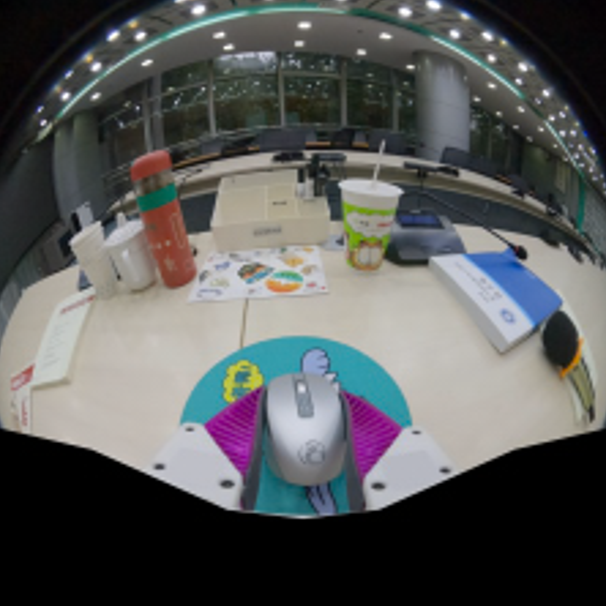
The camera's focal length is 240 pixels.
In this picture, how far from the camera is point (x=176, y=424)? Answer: Around 19.1 cm.
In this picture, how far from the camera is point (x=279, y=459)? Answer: Around 11.3 cm.
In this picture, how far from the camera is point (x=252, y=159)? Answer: Around 154.6 cm.
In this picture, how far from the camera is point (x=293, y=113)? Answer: Around 367.2 cm.
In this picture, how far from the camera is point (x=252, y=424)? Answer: Around 10.5 cm.
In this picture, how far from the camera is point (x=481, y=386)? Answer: Around 20.5 cm.
